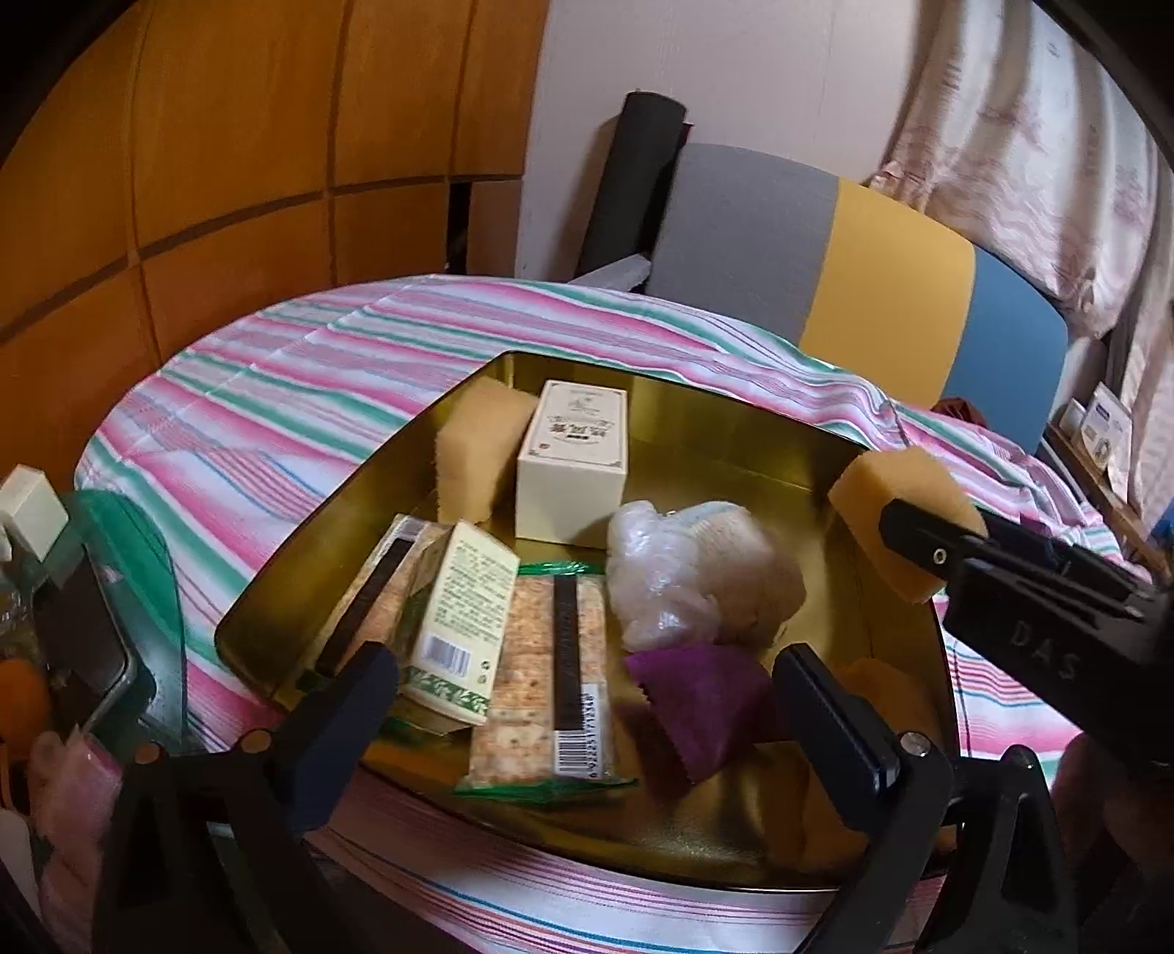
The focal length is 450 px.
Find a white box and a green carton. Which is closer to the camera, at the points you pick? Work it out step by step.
White box: pixel (576, 459), depth ≈ 21.1 cm
Green carton: pixel (458, 616), depth ≈ 14.2 cm
Depths: 14.2 < 21.1
Closer to the camera: green carton
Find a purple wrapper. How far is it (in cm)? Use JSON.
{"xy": [697, 704], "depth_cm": 13.9}
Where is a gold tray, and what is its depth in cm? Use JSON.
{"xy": [734, 411], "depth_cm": 29.2}
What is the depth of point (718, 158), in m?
0.760
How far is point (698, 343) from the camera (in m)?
0.478
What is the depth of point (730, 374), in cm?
43.2
